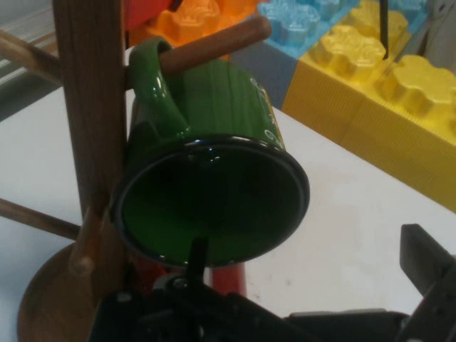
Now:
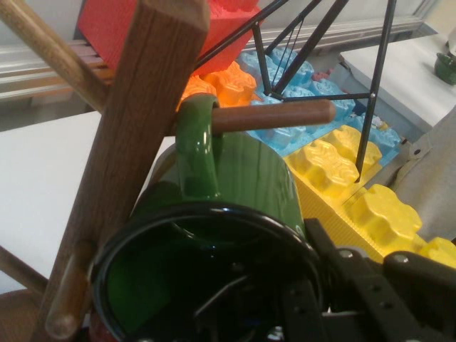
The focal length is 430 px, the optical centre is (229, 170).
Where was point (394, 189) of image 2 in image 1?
[425, 54]
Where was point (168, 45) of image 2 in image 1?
[90, 15]
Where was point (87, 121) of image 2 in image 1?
hidden
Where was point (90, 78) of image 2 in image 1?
[43, 58]
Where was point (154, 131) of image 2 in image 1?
[112, 91]
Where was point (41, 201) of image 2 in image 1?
hidden
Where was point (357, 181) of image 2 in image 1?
[385, 57]
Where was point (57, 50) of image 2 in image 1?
[6, 45]
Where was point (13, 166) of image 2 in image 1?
[45, 136]
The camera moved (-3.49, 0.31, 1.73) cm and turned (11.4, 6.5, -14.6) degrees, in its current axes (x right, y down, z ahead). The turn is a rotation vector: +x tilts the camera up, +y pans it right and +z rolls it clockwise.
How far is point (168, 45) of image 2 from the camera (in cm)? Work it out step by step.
In image 1: (90, 15)
Lens distortion: small
With the camera's turn undone = (90, 15) rotated by (-11.4, -6.5, 14.6) degrees = (77, 67)
Parallax in x = 77 - 168 = -91 px
Pixels from centre = 77 - 229 = -152 px
Depth = (focal length * move right - pixels from centre * move ahead) / parallax = (430 * (-3.49) - (-152) * 1.73) / (-91) = (-1500.7 - (-262.96)) / (-91) = -1237.74 / (-91) = 13.6 cm
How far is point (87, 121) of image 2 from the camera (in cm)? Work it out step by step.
In image 1: hidden, so can't triangulate
Depth ~ 56.0 cm
